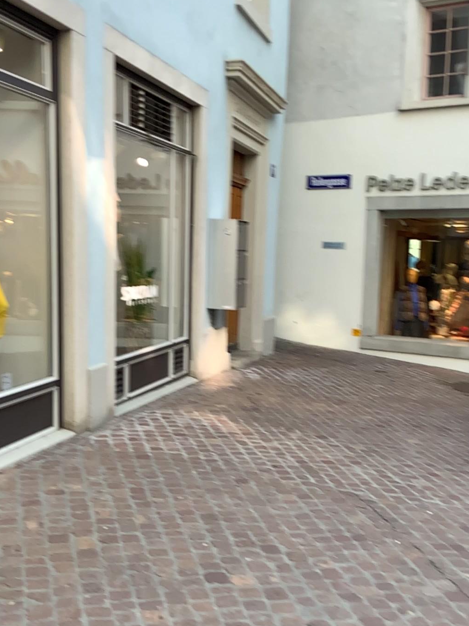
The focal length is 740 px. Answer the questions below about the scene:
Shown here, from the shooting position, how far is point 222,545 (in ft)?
11.1

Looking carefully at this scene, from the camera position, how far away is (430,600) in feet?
9.97

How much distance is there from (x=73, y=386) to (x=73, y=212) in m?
1.15

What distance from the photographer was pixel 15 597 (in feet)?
9.02

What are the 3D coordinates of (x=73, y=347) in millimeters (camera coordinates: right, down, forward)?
(-1076, 235, 4964)

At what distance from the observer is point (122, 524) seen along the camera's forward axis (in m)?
3.50

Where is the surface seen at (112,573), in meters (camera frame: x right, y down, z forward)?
(-0.50, 1.06, 2.99)

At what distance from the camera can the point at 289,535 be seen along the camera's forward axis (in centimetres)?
359

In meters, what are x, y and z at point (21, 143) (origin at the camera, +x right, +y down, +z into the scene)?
(-1.33, -1.06, 4.68)

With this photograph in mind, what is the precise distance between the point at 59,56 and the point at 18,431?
2390 mm

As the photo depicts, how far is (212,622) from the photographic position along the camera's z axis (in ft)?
8.78

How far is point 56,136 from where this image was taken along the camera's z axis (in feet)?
16.0

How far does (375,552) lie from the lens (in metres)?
3.50

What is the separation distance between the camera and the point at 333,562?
3324mm
